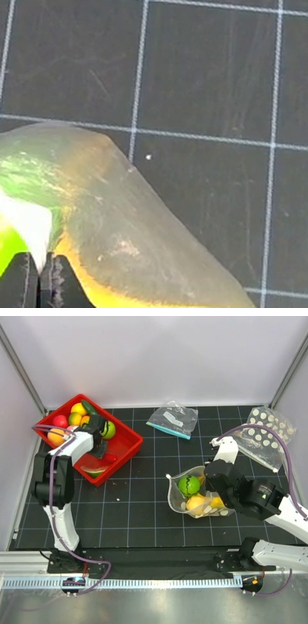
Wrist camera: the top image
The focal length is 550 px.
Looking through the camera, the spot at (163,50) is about 0.439 m away.
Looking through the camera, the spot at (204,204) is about 0.413 m away.
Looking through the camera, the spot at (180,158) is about 0.419 m away.
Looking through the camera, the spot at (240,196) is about 0.419 m away.
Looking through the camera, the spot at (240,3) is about 0.458 m away.
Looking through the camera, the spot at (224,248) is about 0.407 m away.
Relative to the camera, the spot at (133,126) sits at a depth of 0.420 m.
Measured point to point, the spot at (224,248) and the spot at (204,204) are 0.034 m apart.
